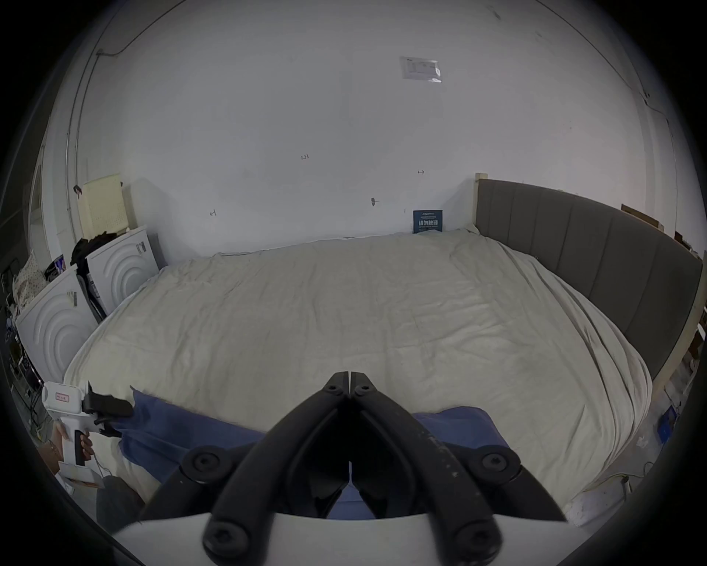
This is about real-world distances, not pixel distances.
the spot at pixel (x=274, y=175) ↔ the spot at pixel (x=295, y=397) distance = 1.09 meters.
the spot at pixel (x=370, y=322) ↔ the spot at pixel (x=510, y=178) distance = 1.31 meters.
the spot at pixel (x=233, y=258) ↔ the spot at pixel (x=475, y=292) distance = 1.10 meters.
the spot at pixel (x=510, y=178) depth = 0.96 meters.
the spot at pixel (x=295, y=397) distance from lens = 0.31 meters.
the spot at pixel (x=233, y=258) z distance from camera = 1.00 meters.
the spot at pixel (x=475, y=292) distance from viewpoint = 0.50 meters.
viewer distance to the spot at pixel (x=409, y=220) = 1.12 meters.
